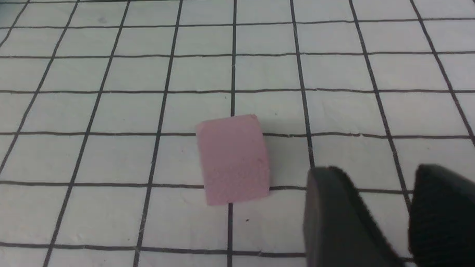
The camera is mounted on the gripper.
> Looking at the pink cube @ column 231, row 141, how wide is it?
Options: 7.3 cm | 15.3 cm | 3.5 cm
3.5 cm
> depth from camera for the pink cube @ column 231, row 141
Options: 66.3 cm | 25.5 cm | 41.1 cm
25.5 cm
